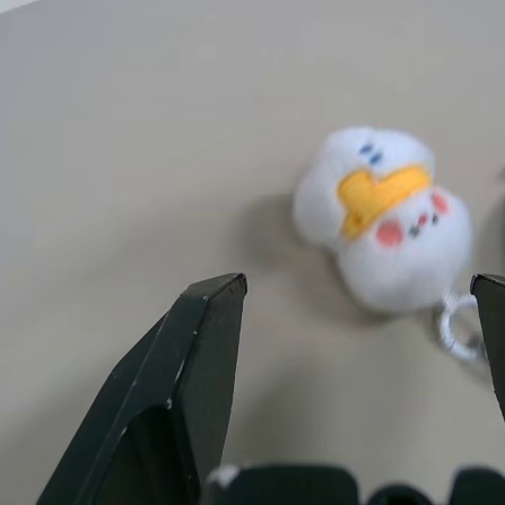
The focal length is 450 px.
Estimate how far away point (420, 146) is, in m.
0.16
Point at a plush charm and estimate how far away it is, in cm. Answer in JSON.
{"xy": [371, 203], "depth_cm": 14.2}
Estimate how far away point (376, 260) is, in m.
0.14
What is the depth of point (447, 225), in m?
0.14
